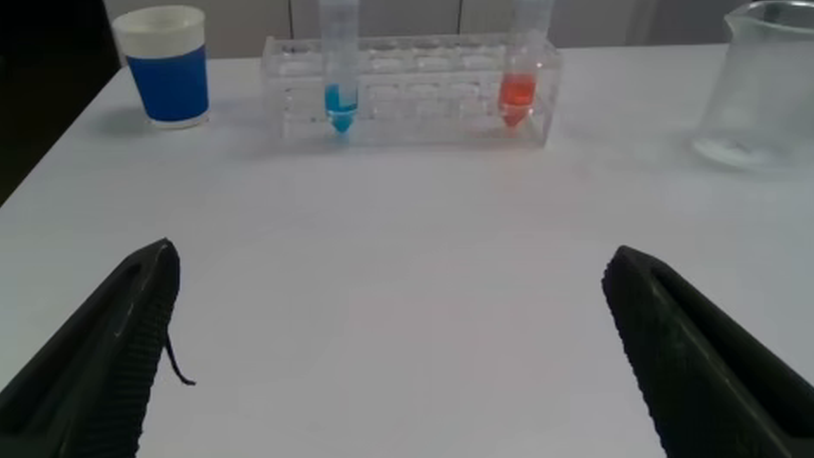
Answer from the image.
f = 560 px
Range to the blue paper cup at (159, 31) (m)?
0.457
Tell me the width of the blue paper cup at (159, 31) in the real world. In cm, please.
6.3
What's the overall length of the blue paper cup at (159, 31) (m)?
0.107
